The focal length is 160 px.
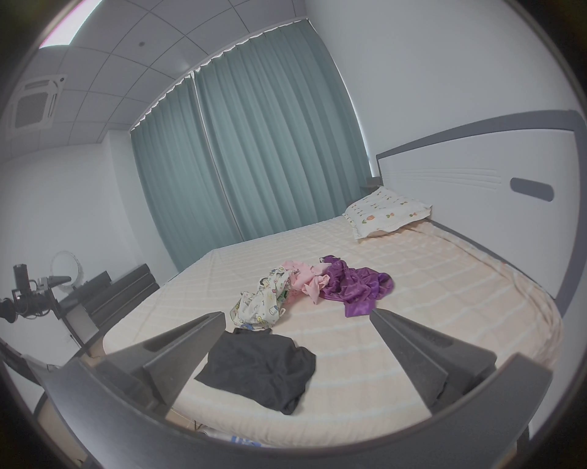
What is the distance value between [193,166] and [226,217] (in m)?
0.84

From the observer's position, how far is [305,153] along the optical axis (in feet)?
5.23

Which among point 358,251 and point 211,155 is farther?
point 211,155

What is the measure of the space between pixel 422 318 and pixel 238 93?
2391mm

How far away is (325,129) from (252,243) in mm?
1412

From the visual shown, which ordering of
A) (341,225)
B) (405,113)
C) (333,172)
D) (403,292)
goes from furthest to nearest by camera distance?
(333,172) → (341,225) → (405,113) → (403,292)

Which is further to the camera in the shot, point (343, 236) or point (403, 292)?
point (343, 236)

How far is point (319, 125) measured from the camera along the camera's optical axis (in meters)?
1.47

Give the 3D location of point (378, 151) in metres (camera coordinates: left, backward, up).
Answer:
(-0.755, -1.190, 0.728)

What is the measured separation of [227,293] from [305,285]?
0.45 meters

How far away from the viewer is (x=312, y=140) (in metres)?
1.54

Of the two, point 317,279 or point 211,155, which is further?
point 211,155

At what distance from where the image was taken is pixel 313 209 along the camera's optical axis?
1788 millimetres

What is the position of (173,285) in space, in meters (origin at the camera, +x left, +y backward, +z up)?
(0.958, -1.049, -0.403)

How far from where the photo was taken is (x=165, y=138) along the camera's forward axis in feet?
5.57

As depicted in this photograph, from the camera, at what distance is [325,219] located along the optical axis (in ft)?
5.92

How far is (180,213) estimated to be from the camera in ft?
6.77

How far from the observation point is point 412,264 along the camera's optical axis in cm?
50.3

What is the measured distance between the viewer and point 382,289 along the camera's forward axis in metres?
0.45

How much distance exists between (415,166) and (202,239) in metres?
2.52

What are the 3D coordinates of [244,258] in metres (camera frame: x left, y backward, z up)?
(0.363, -1.159, -0.180)

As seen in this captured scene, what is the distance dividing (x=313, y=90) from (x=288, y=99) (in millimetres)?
283

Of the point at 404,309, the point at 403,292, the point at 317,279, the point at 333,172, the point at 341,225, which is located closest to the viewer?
the point at 404,309
